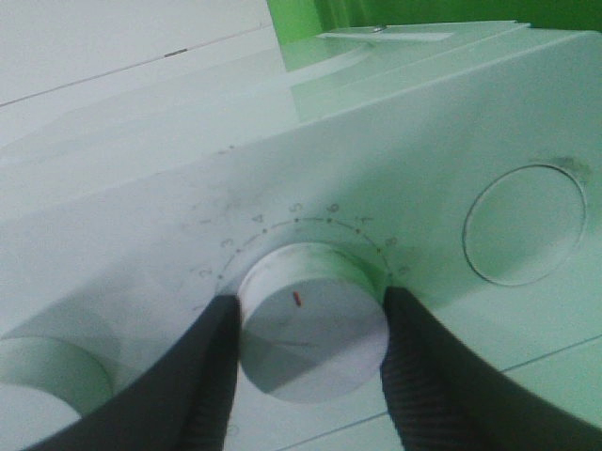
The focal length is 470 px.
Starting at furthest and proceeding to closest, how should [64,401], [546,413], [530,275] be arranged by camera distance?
[530,275], [64,401], [546,413]

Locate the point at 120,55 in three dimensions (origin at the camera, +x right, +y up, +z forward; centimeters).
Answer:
(-31.3, 26.4, 82.3)

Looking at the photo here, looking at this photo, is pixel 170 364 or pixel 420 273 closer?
pixel 170 364

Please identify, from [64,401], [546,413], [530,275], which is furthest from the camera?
[530,275]

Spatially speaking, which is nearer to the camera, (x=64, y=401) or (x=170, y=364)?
(x=170, y=364)

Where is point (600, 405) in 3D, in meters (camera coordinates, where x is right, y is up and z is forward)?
(0.097, -0.064, 0.154)

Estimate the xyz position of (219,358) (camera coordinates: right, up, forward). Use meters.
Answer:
(-0.016, -0.030, 0.095)

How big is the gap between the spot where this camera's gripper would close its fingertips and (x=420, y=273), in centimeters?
3.5

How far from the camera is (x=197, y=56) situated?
2.787 ft

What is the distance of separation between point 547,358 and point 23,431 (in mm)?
142

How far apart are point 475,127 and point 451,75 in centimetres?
1.4

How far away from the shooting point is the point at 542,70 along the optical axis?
113 mm

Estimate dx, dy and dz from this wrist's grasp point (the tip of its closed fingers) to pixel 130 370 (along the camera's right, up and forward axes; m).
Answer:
(-0.045, -0.012, 0.004)

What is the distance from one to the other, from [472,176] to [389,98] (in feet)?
0.099

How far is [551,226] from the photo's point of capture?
0.127m

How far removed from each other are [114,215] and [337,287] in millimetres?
54

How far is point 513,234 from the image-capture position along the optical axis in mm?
126

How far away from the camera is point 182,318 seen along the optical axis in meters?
0.121

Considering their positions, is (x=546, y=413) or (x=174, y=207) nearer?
(x=546, y=413)

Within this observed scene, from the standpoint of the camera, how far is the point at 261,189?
0.111m

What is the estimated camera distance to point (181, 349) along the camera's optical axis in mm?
88

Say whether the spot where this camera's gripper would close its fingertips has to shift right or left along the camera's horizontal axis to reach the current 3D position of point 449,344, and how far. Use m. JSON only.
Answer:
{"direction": "right", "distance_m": 0.029}

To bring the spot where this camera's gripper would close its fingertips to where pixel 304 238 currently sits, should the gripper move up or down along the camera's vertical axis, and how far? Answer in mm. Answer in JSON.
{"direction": "up", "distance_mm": 24}

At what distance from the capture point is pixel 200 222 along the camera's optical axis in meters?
0.112

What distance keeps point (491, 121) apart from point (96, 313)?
0.355 feet

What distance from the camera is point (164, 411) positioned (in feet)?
0.223

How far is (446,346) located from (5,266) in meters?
0.100
